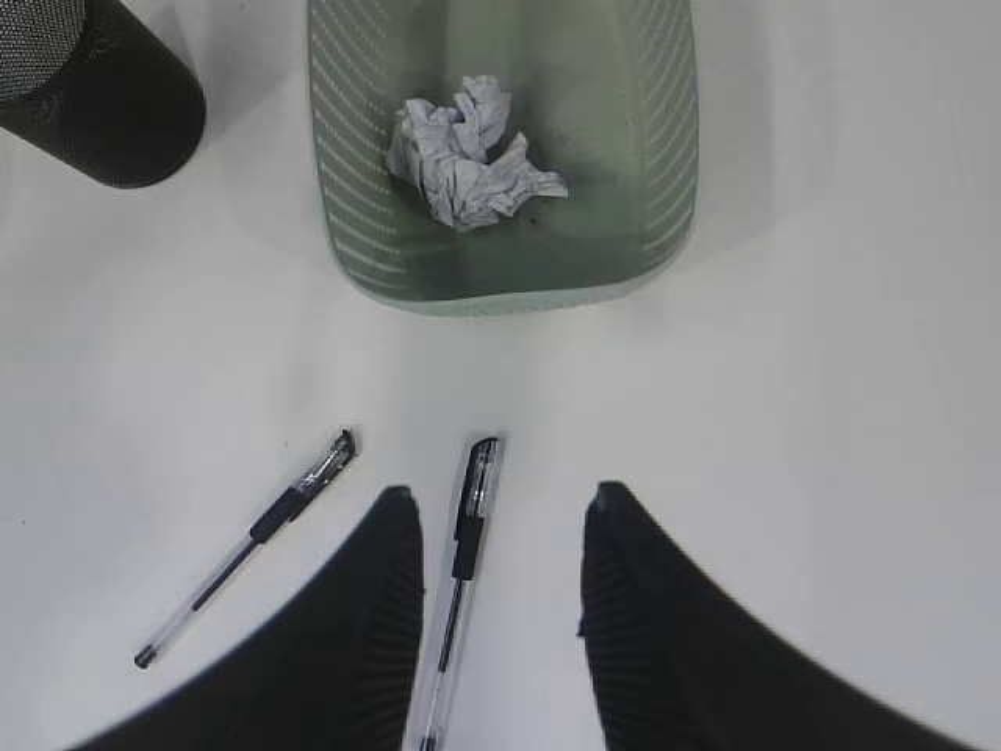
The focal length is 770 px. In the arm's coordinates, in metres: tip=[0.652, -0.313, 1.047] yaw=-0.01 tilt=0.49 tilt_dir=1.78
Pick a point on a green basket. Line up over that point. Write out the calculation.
Green basket: pixel (599, 71)
Spot straight below the gripper: (547, 420)
Gap right in the picture ≈ 0.027 m
Gap up in the picture ≈ 0.176 m
Picture right, in the arm's axes = (cos(yaw), sin(yaw)) = (cos(-0.01), sin(-0.01)) = (1.000, -0.010)
Picture up, in the arm's axes = (-sin(yaw), cos(yaw)) = (0.010, 1.000)
Move = gap right * picture right + gap up * picture up = 0.027 * (1.000, -0.010) + 0.176 * (0.010, 1.000) = (0.029, 0.176) m
Goal = tip + move = (0.652, -0.313) + (0.029, 0.176) = (0.681, -0.137) m
Distance to move = sqrt(0.029^2 + 0.176^2) = 0.178 m
Already lined up (within 0.02 m)? 0.178 >= 0.02, so no
